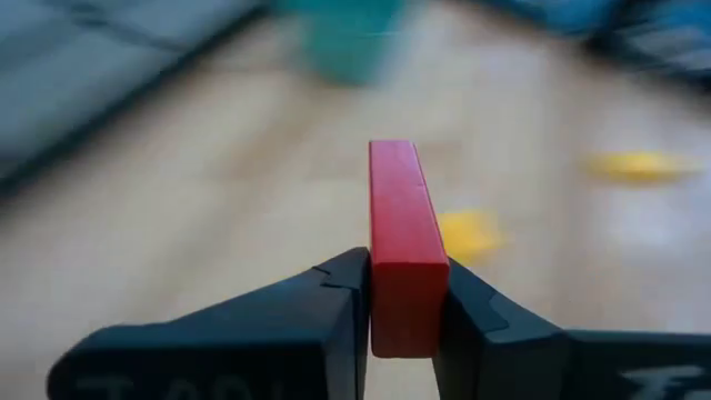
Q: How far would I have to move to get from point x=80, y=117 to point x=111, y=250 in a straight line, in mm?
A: Approx. 104 mm
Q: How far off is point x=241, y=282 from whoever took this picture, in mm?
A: Approx. 213 mm
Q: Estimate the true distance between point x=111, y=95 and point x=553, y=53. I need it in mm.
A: Approx. 474 mm
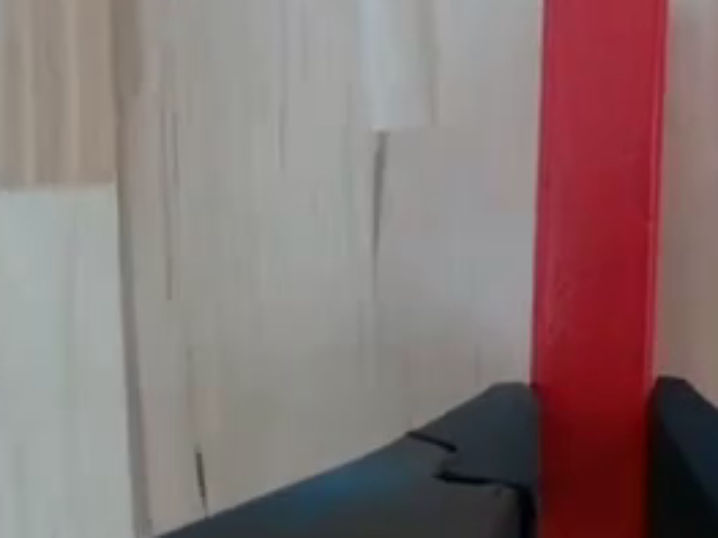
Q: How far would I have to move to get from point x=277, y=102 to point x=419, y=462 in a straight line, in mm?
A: Approx. 76 mm
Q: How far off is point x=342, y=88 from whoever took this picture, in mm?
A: Approx. 138 mm
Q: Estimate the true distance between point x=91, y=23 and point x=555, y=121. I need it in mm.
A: Approx. 87 mm
